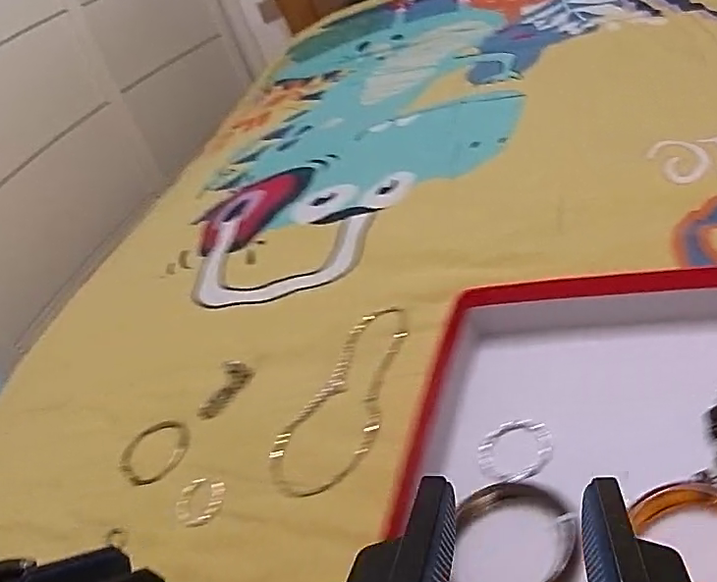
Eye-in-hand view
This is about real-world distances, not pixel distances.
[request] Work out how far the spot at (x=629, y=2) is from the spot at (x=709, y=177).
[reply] Estimated: 31.2 inches.
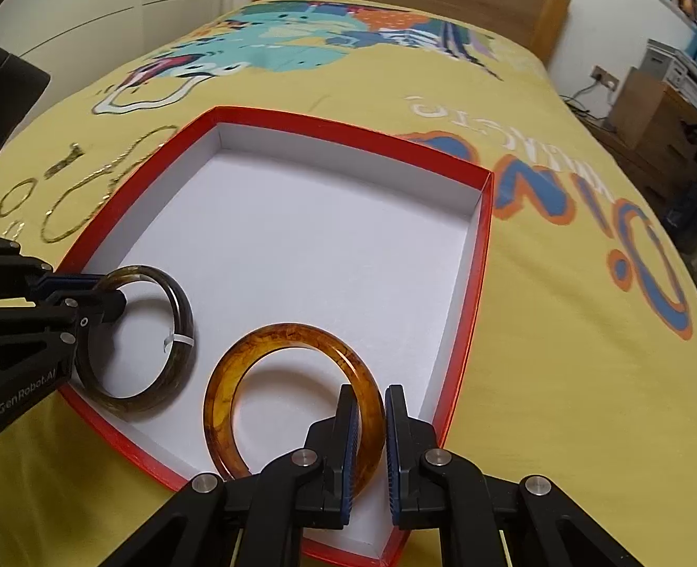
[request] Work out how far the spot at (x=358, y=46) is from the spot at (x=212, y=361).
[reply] Estimated: 30.2 inches.
